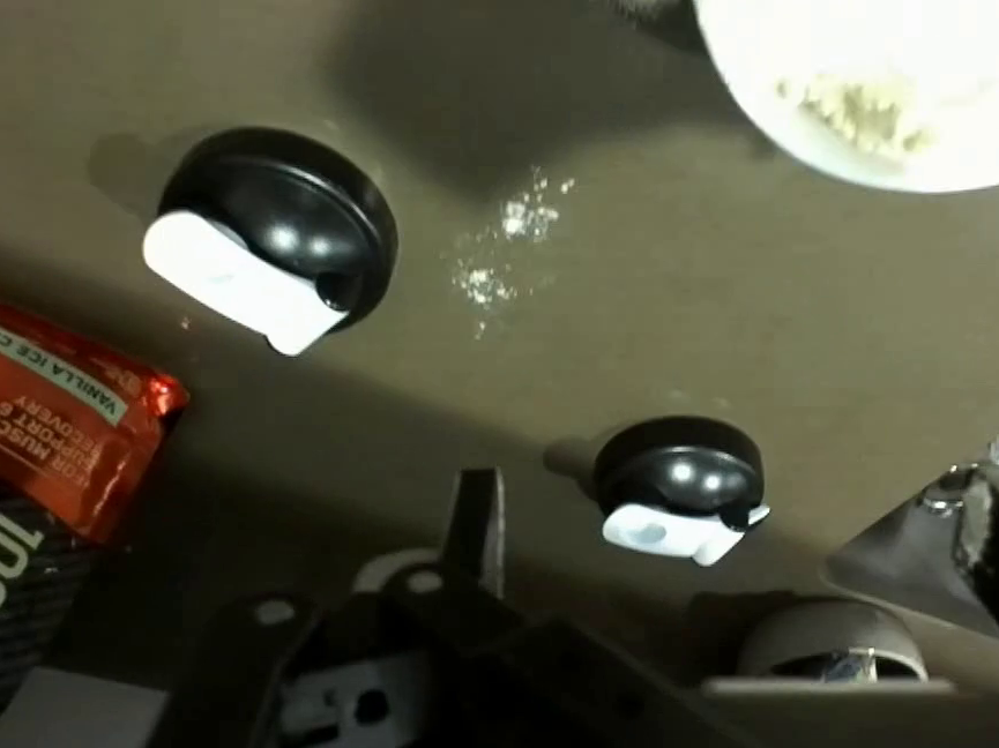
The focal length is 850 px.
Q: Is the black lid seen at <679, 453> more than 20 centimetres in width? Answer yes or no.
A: no
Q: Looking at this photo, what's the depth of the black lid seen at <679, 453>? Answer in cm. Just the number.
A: 44.0
